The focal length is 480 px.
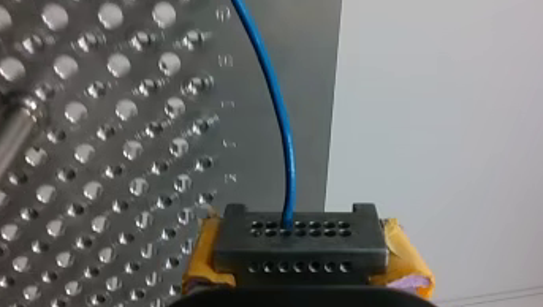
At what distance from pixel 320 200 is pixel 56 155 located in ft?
0.42

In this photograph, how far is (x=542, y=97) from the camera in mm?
1016

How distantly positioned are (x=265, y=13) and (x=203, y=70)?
0.04 meters

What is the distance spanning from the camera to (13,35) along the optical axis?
0.612 feet

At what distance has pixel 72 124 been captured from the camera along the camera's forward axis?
0.21 m

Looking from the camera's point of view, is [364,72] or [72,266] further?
[364,72]

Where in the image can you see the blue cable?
(280, 108)

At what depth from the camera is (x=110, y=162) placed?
0.22 meters

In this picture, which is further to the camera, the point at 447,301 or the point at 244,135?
the point at 447,301

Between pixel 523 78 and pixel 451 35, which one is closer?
pixel 451 35

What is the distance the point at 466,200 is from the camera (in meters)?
1.14

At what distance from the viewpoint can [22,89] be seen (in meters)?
0.20

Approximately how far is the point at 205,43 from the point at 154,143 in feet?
0.17

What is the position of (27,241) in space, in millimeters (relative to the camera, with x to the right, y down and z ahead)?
(-116, 42, 232)

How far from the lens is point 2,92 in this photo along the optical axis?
0.20 m

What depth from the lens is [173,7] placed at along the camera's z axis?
0.19 m

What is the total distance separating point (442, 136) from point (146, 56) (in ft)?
3.00

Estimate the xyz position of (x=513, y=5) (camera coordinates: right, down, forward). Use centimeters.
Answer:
(42.9, -26.2, 83.9)
